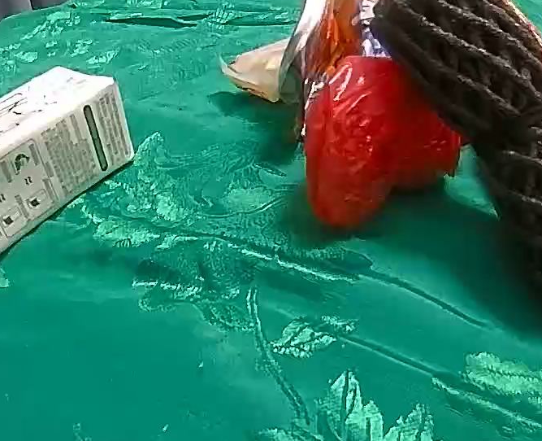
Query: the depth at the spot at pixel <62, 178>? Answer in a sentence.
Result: I'd estimate 0.18 m.
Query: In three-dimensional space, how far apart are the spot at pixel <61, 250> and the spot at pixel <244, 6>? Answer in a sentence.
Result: The distance is about 0.29 m.
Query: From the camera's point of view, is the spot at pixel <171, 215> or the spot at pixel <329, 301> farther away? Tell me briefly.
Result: The spot at pixel <171, 215>.
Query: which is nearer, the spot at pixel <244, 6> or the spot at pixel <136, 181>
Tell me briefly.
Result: Looks like the spot at pixel <136, 181>.
